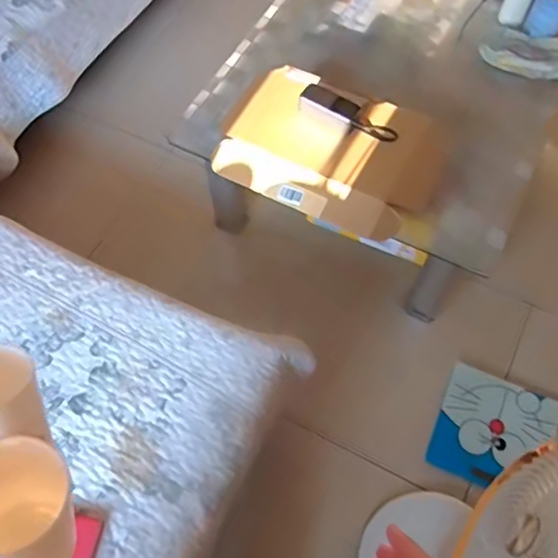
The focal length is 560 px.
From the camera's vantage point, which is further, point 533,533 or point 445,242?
point 445,242

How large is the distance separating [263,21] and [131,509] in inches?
47.39

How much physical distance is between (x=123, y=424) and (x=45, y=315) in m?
0.278

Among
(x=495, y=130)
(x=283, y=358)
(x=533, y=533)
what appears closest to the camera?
(x=533, y=533)

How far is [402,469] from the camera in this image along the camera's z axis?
1.356 metres

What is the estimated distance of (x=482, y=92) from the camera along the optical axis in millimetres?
1301

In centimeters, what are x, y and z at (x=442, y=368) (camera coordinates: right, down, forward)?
(40.9, 22.3, 140.6)

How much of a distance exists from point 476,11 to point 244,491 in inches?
52.25

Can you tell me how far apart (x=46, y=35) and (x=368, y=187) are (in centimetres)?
104.9

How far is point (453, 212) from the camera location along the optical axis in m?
1.189

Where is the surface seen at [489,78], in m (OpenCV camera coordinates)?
(0.497, -0.474, 1.328)

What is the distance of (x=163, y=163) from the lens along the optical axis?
5.176 feet

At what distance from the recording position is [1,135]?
60.45 inches

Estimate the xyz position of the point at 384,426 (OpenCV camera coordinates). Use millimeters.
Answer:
(264, 370, 1411)

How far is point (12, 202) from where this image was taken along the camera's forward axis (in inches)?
61.17

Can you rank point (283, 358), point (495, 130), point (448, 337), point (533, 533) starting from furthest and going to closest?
point (448, 337) → point (495, 130) → point (283, 358) → point (533, 533)

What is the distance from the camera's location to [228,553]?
1.247 m

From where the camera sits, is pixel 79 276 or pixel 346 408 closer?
pixel 79 276

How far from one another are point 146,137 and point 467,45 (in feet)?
2.862

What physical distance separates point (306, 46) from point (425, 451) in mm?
1046

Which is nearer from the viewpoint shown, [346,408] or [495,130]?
[495,130]

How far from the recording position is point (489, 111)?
1279 millimetres

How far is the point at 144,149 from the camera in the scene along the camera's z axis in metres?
1.582
